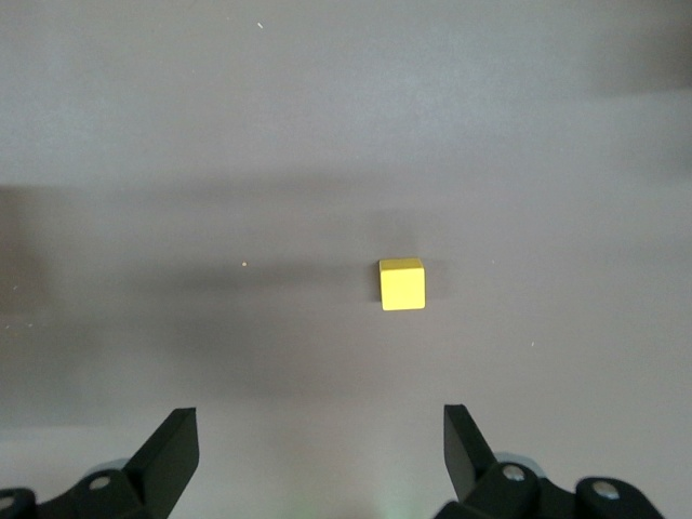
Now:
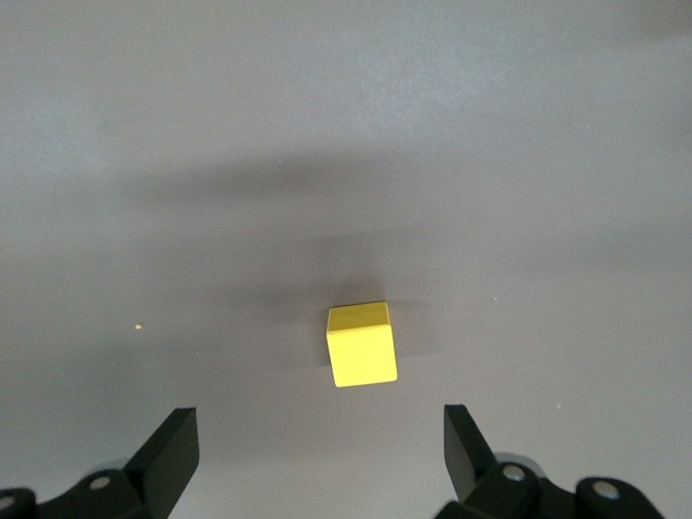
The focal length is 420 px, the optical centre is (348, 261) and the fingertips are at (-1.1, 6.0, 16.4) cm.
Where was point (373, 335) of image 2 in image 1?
[411, 273]
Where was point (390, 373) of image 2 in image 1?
[421, 302]
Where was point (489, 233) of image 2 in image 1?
[493, 216]
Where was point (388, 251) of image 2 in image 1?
[422, 222]
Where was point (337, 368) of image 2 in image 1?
[385, 296]
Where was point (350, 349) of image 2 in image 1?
[395, 283]
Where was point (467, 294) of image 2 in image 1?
[475, 257]
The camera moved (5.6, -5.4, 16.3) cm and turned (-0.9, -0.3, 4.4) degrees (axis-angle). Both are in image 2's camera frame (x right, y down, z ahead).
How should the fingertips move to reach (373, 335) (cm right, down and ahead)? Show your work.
Same point in image 1: (411, 273)
Lens distortion: small
Without the rotation = (411, 273) rotated by (0.9, 0.3, -4.4) degrees = (414, 261)
Disparity in y = 261 − 335 = -74 px
Pixels from centre = 261 − 261 = 0 px
Depth = (focal length × move down − pixels from centre × move ahead) ÷ disparity = (420 × (-5.4) − 0 × 16.3) ÷ (-74) = (-2268 − 0) ÷ (-74) = -2268 ÷ (-74) = 30.6 cm
Right of the camera = (x − centre x) × depth ÷ focal length = (373 − 348) × 30.6 ÷ 420 = 1.8 cm
Down from the camera = (y − centre y) × depth ÷ focal length = (335 − 261) × 30.6 ÷ 420 = 5.4 cm
From the fingertips = (right, down, depth) − fingertips = (1.8, 5.4, 30.6) − (-1.1, 6.0, 16.4) = (2.9, -0.6, 14.2) cm
Between the fingers? no
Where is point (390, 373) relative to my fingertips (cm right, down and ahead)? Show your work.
Same point in image 1: (421, 302)
Lens distortion: small
Without the rotation = (421, 302) rotated by (0.9, 0.3, -4.4) degrees = (426, 290)
Disparity in y = 290 − 373 = -83 px
Pixels from centre = 290 − 261 = 29 px
Depth = (focal length × move down − pixels from centre × move ahead) ÷ disparity = (420 × (-5.4) − 29 × 16.3) ÷ (-83) = (-2268 − 472.7) ÷ (-83) = -2740.7 ÷ (-83) = 33.0 cm
Right of the camera = (x − centre x) × depth ÷ focal length = (390 − 348) × 33.0 ÷ 420 = 3.3 cm
Down from the camera = (y − centre y) × depth ÷ focal length = (373 − 261) × 33.0 ÷ 420 = 8.8 cm
From the fingertips = (right, down, depth) − fingertips = (3.3, 8.8, 33.0) − (-1.1, 6.0, 16.4) = (4.4, 2.8, 16.6) cm
Between the fingers? no
